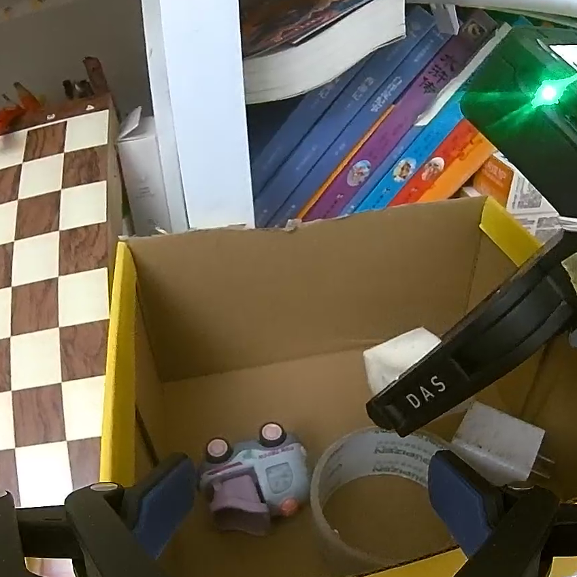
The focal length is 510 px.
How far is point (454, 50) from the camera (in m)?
0.342
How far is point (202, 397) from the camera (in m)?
0.342
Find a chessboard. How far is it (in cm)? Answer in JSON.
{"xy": [4, 352], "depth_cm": 24.4}
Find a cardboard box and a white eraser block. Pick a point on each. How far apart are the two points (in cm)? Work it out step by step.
Cardboard box: pixel (238, 331), depth ≈ 33.3 cm
White eraser block: pixel (386, 361), depth ≈ 27.4 cm
Difference in the image plane ≈ 9.1 cm
Depth difference = 33.3 - 27.4 = 5.9 cm
Distance = √(difference in the image plane² + depth difference²) = √(9.1² + 5.9²) = 10.8 cm
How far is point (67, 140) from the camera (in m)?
0.294
